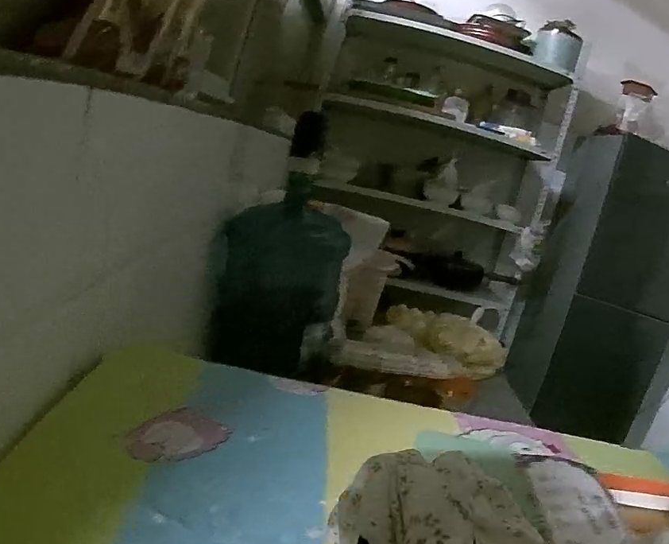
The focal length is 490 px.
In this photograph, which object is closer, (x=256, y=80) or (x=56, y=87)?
(x=56, y=87)

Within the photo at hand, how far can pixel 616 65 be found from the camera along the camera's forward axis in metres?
2.08

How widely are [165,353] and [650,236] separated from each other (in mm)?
1939

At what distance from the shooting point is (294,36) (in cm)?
173.0

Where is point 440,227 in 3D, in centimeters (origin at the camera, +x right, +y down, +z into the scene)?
(47.7, -21.4, 220.4)

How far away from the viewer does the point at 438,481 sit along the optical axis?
4.22 inches

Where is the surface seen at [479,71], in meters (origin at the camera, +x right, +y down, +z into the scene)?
(0.631, -0.991, 2.124)

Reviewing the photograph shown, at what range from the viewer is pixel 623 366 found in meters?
1.89

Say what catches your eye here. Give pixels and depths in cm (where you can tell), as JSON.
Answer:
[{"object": "bunched floral cloth", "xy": [425, 514], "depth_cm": 9.2}, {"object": "water jug", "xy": [282, 268]}, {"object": "colourful mat", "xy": [234, 475], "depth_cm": 31.7}, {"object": "fridge", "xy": [624, 284], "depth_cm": 178.9}]

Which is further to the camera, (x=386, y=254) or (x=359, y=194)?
(x=359, y=194)

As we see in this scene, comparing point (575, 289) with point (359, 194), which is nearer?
point (575, 289)

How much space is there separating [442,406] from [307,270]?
16.31 inches

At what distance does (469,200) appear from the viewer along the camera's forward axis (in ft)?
6.43

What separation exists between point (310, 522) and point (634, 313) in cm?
202.0

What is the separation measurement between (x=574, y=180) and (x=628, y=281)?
0.55 metres

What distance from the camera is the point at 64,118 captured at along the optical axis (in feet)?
1.09

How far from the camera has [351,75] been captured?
6.972ft

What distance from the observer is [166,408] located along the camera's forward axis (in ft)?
1.27
